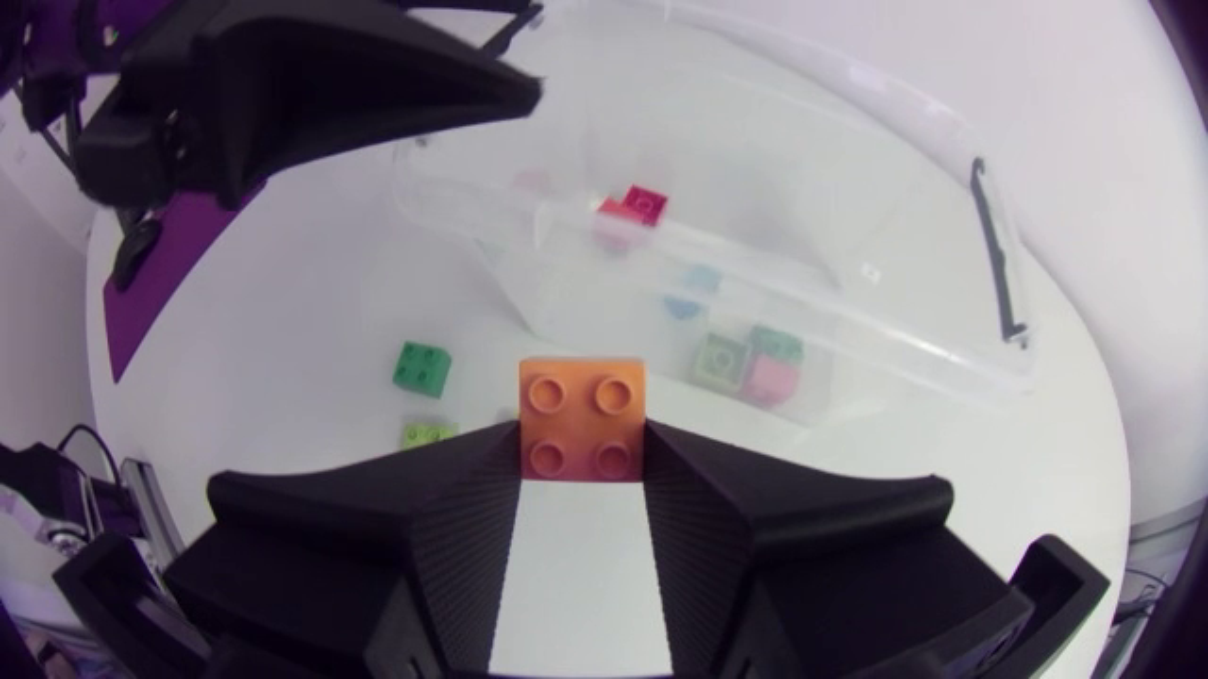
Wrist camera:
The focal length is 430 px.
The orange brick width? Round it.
3 cm
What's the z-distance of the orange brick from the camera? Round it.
10 cm
